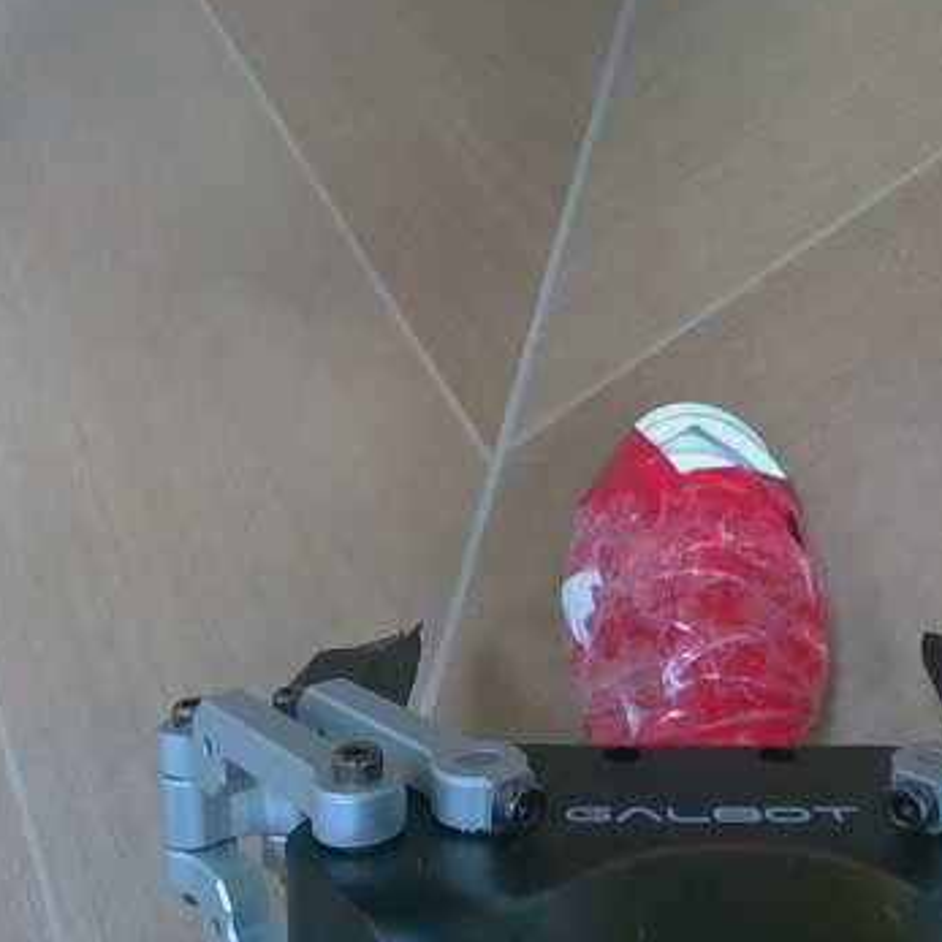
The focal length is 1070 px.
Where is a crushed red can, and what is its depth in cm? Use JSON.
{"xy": [690, 582], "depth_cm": 20.6}
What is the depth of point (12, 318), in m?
0.34
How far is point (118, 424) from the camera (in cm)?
30.6
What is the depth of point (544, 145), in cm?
31.2
